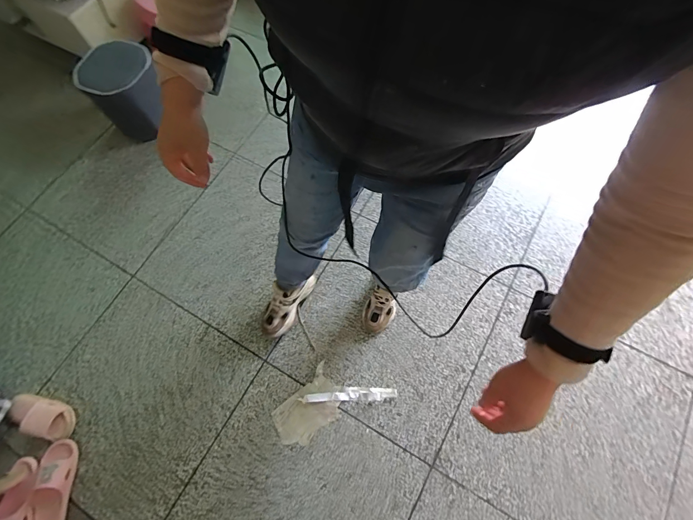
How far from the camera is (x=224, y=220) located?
51.52 inches

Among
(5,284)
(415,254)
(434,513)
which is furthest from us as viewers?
(5,284)

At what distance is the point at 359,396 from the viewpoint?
106.3 cm

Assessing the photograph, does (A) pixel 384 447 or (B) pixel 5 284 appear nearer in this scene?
(A) pixel 384 447

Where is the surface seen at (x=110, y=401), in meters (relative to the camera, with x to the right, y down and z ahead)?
(-0.760, 0.455, 1.081)

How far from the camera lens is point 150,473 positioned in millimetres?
1010

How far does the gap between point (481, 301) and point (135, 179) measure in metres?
1.409

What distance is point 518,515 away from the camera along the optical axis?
947mm

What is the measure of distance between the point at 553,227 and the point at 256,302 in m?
1.119

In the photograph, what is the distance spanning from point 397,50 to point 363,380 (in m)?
1.032

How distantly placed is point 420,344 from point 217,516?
0.783 meters

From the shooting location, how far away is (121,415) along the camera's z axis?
42.01 inches

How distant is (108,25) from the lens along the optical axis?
4.559 feet

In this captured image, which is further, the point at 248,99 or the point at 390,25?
the point at 248,99

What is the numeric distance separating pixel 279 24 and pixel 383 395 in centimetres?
103.3

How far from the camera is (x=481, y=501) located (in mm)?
957

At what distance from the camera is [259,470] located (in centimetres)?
99.9

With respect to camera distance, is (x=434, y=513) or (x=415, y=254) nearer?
(x=415, y=254)

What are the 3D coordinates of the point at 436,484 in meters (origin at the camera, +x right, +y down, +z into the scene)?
(0.260, 0.648, 0.979)

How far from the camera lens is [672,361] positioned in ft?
3.571

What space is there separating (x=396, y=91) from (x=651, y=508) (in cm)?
134.1

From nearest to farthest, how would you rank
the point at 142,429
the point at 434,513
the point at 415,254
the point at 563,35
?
1. the point at 563,35
2. the point at 415,254
3. the point at 434,513
4. the point at 142,429

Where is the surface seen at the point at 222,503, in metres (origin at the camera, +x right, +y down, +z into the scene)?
(-0.360, 0.706, 0.974)
